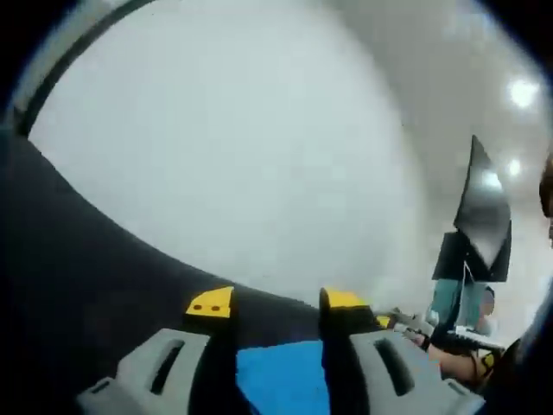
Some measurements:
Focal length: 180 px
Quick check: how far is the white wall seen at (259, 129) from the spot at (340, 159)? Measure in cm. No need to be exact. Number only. 41
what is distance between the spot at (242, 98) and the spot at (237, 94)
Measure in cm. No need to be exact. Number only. 2
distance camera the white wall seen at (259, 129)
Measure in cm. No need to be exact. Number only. 53
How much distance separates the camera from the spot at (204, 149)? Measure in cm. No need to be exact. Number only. 44
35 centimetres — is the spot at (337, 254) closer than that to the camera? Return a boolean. false
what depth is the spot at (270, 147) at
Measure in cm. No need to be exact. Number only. 56
